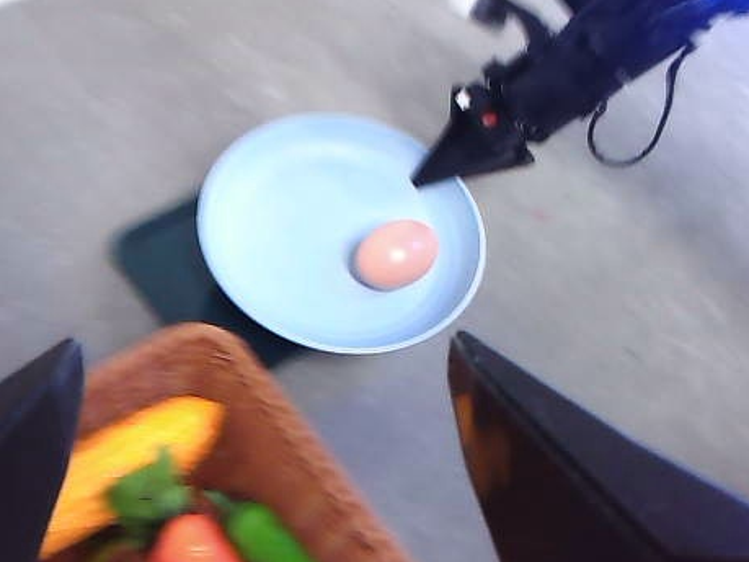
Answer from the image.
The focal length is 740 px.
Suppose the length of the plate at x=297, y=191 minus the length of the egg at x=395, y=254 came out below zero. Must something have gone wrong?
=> yes
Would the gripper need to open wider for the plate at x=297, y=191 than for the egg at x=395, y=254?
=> yes
